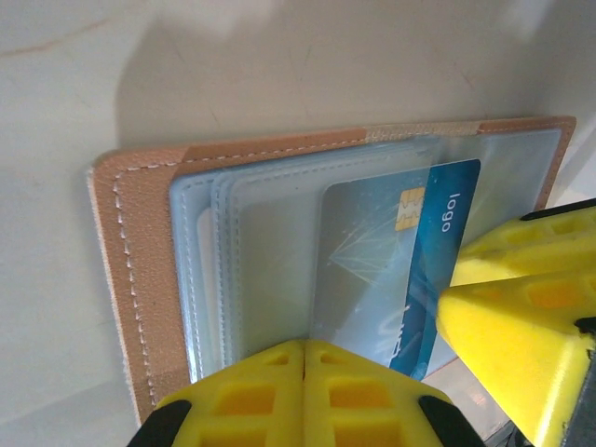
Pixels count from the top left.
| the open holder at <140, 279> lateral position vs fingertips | 3.2 cm left |
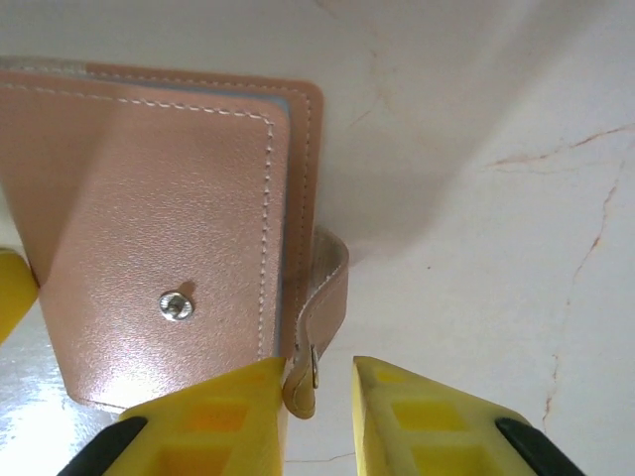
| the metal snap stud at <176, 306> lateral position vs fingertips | 4.1 cm left |
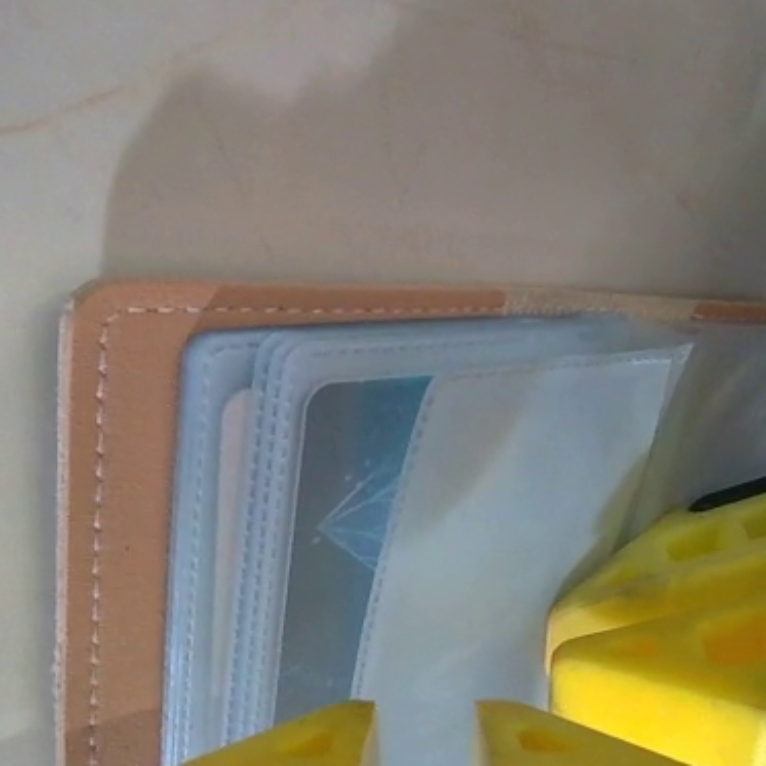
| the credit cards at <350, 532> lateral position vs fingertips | 1.0 cm left |
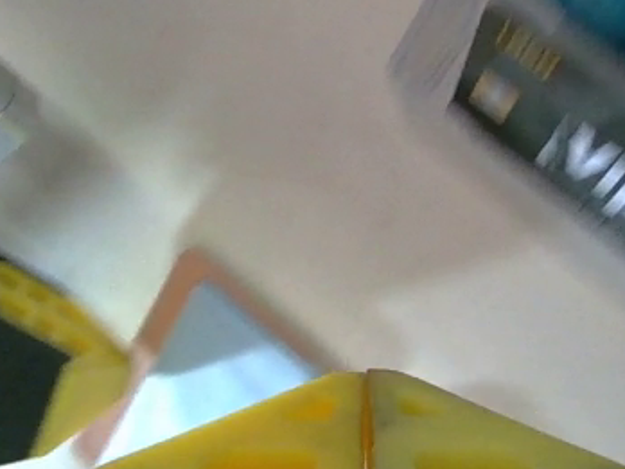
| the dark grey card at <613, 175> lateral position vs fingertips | 5.8 cm right |
